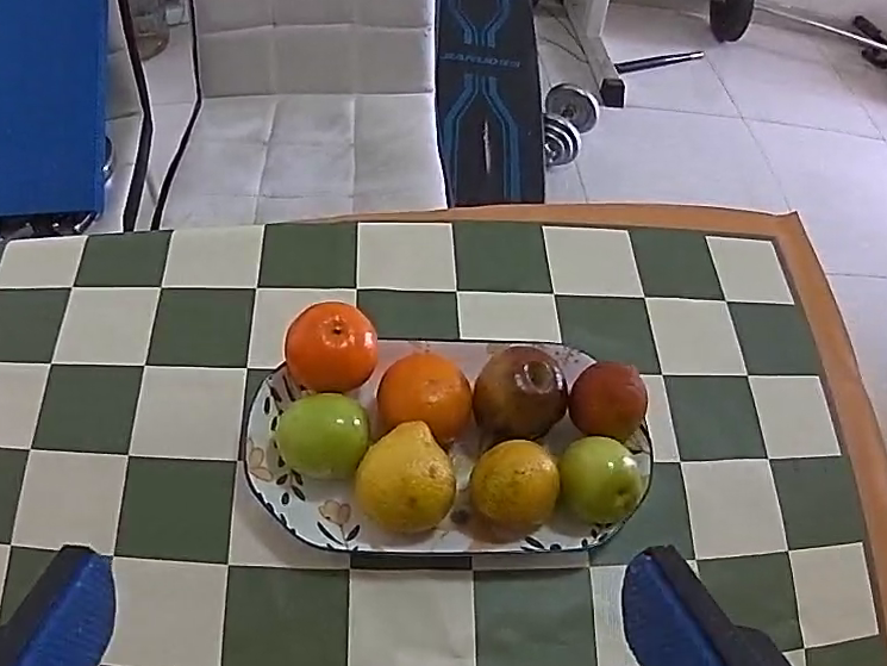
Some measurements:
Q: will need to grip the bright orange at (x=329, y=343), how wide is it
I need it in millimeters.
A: 60 mm
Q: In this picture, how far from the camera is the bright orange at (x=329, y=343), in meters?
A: 0.47 m
